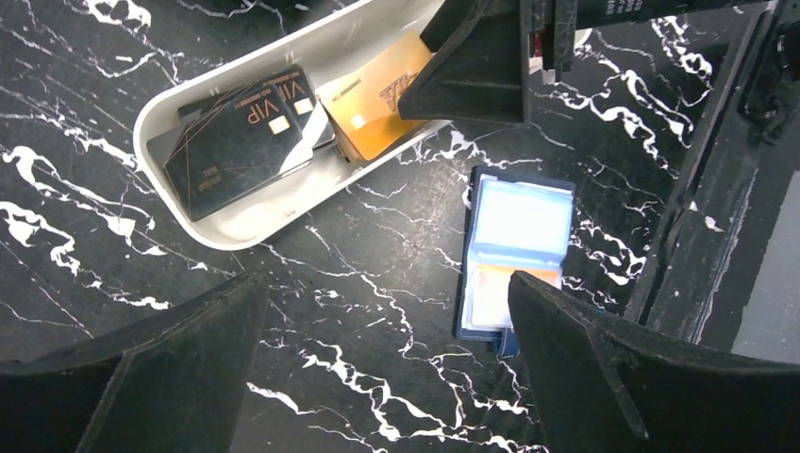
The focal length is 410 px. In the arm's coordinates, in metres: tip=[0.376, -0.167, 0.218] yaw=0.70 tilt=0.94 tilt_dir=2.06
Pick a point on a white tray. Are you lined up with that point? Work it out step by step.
White tray: pixel (331, 47)
Going straight down, the gripper lands at: (325, 258)
Error right in the image ≈ -0.001 m
Error up in the image ≈ 0.159 m
Image right, in the arm's axes = (cos(yaw), sin(yaw)) = (cos(0.70), sin(0.70)) = (0.765, 0.644)
Image up, in the arm's axes = (-sin(yaw), cos(yaw)) = (-0.644, 0.765)
Move = error right · image right + error up · image up = -0.001 · (0.765, 0.644) + 0.159 · (-0.644, 0.765) = (-0.103, 0.121) m
Goal = tip + move = (0.376, -0.167) + (-0.103, 0.121) = (0.273, -0.046) m
Length of the move = √((-0.103)² + 0.121²) = 0.159 m
Lined up (within 0.02 m)? 0.159 ≥ 0.02, so no
